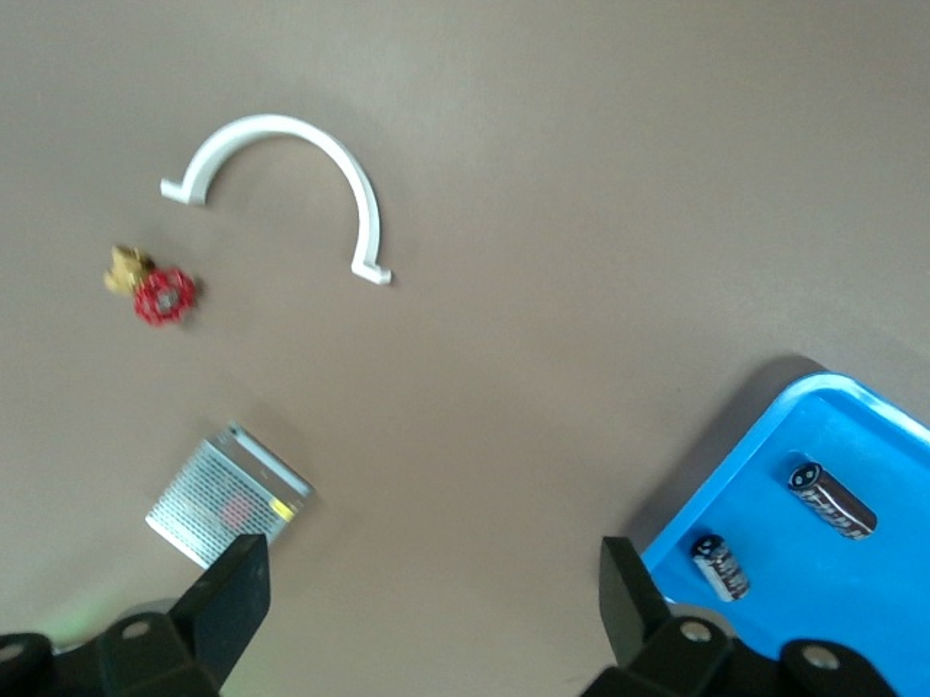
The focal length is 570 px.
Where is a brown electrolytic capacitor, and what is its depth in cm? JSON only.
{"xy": [811, 482], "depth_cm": 43.3}
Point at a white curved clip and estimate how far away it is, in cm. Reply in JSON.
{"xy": [250, 129], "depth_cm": 43.9}
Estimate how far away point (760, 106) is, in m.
0.402
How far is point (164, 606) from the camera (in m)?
0.577
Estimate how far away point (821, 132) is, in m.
0.400
